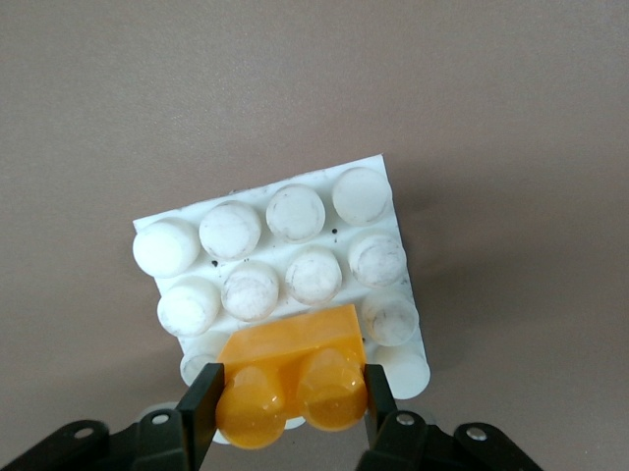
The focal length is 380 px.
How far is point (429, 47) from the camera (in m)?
0.180
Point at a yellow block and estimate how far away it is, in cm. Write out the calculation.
Pixel: (293, 367)
Endpoints: (223, 393), (365, 362)
Size in the image = sqrt((365 - 223)^2 + (393 - 362)^2) = 145 px
Real size ≈ 5.8 cm
Depth = focal length * real size / size in the image = 380 * 5.8 / 145 = 15.2 cm
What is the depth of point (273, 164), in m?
0.189
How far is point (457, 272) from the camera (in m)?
0.207
